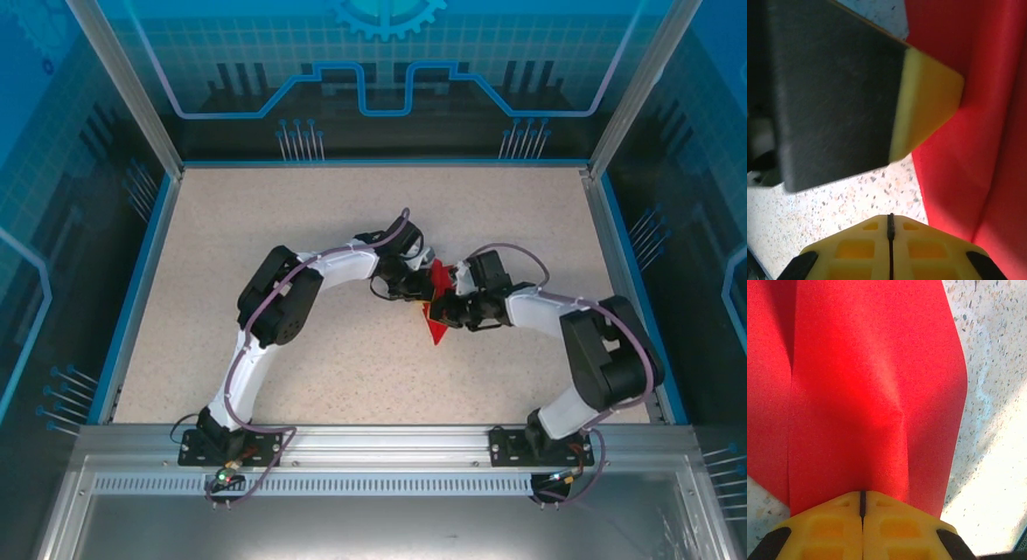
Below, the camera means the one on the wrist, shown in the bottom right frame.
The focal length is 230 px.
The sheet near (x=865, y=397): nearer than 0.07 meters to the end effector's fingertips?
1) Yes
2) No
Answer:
1
